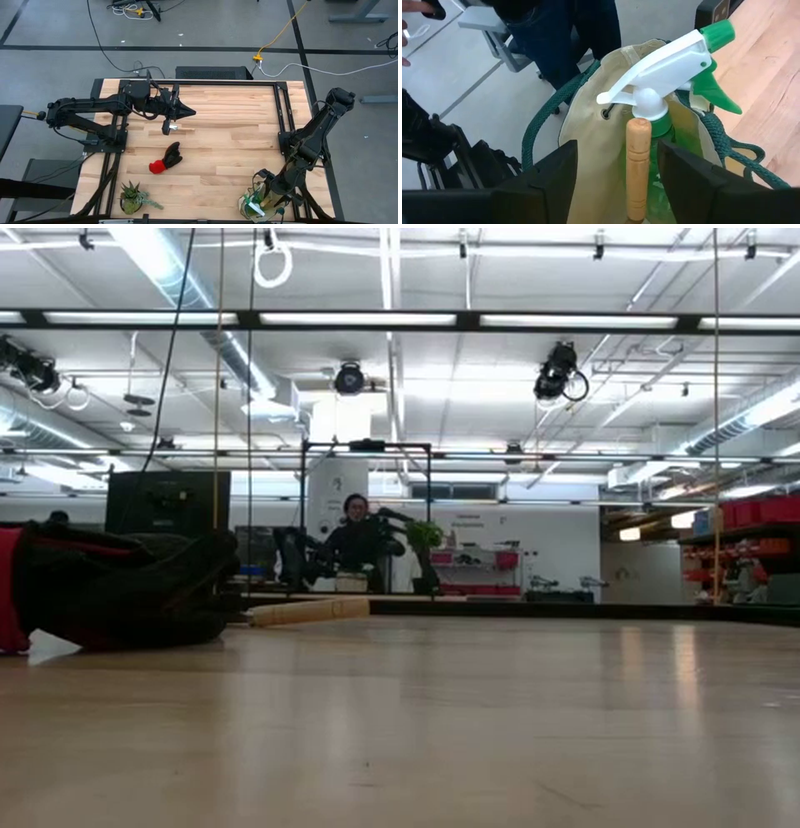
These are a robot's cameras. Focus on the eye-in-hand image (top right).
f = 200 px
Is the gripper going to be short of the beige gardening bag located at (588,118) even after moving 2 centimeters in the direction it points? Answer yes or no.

yes

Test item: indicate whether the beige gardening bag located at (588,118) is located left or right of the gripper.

left

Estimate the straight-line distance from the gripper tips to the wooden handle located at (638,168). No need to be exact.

2 centimeters

